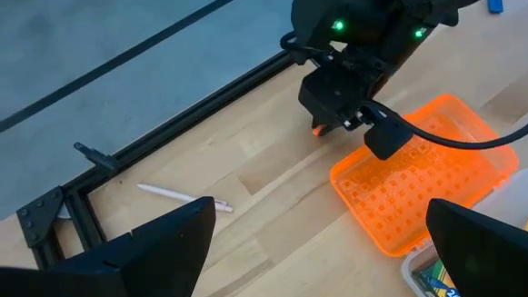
**Question:** Is the target, the white pen, left or right of where the fingers are?
A. right
B. left
**Answer:** B.

**Question:** how far r the fingers from the orange lid
A. 12.0 inches
B. 22.6 inches
C. 6.3 inches
D. 42.7 inches
**Answer:** A.

**Question:** How far ahead along the tool axis is the white pen from the TCP?
A. 19.9 inches
B. 67.1 inches
C. 10.8 inches
D. 36.5 inches
**Answer:** C.

